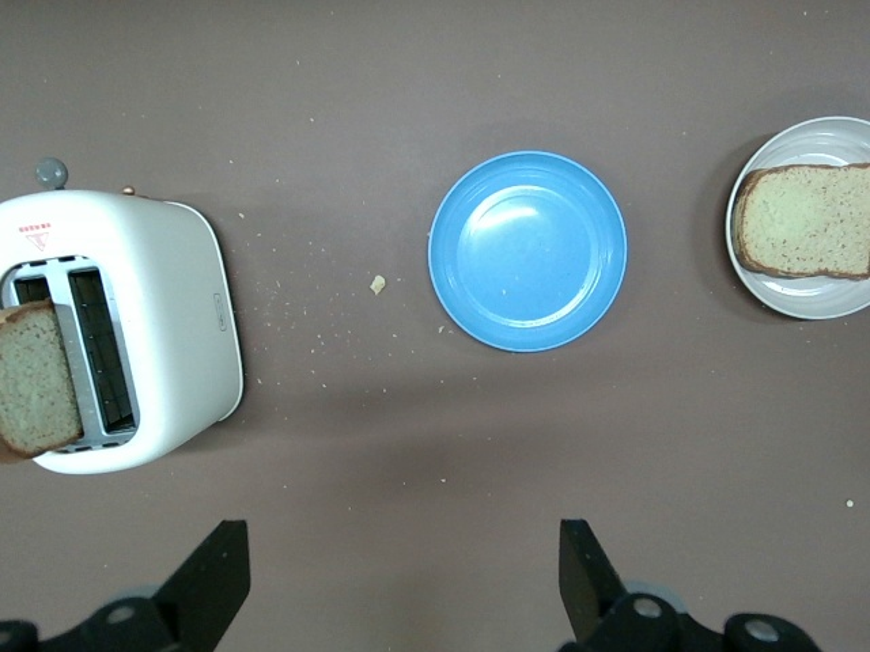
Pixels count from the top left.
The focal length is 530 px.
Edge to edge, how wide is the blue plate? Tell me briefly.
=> My estimate is 19.8 cm.
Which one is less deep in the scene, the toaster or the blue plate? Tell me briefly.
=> Going with the toaster.
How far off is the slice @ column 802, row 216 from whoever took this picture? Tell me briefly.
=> Looks like 52.3 cm.
